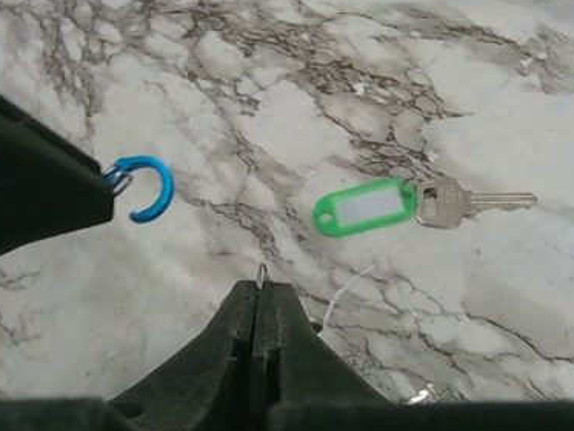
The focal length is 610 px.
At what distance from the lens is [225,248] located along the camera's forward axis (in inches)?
11.17

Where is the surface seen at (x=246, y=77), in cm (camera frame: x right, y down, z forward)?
(-2.2, -7.5, 33.1)

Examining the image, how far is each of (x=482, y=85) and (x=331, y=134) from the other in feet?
0.265

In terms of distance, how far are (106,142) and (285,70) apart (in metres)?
0.104

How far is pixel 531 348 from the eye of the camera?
24.2 cm

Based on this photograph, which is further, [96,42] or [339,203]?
[96,42]

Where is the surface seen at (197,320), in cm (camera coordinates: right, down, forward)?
(-3.9, 4.7, 26.8)

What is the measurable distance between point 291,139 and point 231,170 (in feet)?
0.112

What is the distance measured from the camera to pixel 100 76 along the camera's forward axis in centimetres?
34.8

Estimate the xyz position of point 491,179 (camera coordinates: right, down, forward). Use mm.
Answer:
(95, -17, 281)

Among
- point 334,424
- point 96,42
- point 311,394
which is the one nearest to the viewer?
point 334,424

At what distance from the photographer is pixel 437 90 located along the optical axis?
30.9 cm

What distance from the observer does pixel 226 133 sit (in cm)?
31.5

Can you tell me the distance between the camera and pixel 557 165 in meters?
0.279

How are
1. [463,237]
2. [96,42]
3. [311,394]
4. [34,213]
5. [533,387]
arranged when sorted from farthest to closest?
[96,42], [463,237], [533,387], [34,213], [311,394]

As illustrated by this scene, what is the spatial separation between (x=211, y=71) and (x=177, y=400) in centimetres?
28.1

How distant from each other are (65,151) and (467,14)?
0.798 ft

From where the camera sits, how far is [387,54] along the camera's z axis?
32.5cm

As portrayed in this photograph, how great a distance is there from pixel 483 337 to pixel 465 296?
1.9 cm

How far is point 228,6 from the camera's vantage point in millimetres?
360

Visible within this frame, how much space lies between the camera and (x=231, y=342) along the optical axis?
0.101 m

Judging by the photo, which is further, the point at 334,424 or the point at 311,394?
the point at 311,394

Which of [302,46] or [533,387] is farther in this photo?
[302,46]
